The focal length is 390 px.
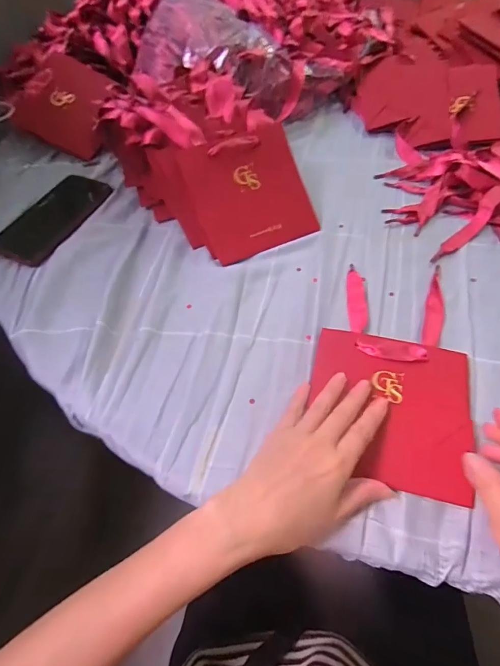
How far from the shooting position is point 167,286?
44.6 cm

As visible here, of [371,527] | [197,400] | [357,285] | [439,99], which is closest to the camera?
[371,527]

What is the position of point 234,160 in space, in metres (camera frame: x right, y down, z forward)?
(-0.018, -0.204, 0.458)

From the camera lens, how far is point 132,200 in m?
0.53

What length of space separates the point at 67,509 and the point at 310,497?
35.06 inches

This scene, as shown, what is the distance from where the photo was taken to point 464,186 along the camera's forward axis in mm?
503

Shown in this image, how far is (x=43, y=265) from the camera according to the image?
18.69 inches

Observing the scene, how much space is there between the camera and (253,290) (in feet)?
1.43

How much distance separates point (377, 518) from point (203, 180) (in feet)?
1.27

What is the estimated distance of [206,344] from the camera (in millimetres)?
398

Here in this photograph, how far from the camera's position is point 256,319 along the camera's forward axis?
41.4 centimetres

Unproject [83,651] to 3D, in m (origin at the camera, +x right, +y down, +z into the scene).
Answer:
(-0.102, 0.195, 0.240)

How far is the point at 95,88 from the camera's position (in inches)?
24.50

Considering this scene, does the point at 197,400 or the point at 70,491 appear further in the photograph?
the point at 70,491

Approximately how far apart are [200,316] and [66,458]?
0.72 meters

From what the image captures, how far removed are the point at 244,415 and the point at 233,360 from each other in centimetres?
5.9

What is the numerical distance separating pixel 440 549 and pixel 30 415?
0.82 metres

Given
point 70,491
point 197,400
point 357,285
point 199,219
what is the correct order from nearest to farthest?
point 197,400
point 357,285
point 199,219
point 70,491

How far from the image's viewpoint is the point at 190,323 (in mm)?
415

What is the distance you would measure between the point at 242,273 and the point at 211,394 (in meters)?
0.15

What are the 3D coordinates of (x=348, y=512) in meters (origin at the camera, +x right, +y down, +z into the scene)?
(0.073, 0.132, 0.285)

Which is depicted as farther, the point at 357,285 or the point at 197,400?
the point at 357,285

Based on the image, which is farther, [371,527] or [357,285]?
[357,285]
